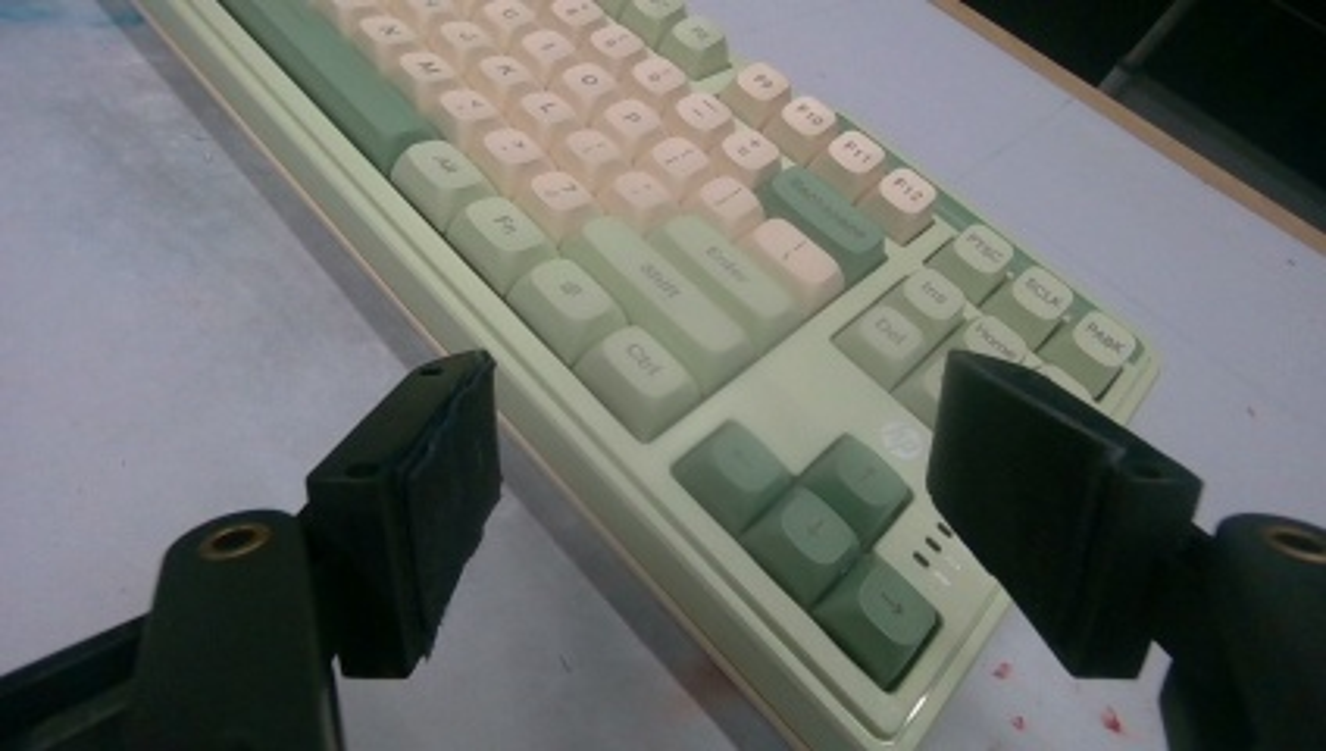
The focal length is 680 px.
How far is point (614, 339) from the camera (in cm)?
14.4
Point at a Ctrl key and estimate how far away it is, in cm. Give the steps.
Pixel: (633, 373)
Edges: (601, 344), (677, 419)
Apparent size = √((677 - 601)² + (419 - 344)²) = 107 px
True size ≈ 2.2 cm
Depth = focal length · true size / apparent size = 680 · 2.2 / 107 = 14.0 cm
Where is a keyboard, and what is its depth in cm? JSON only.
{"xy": [627, 217], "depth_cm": 17.1}
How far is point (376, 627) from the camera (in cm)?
6.9
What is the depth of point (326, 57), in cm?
17.8
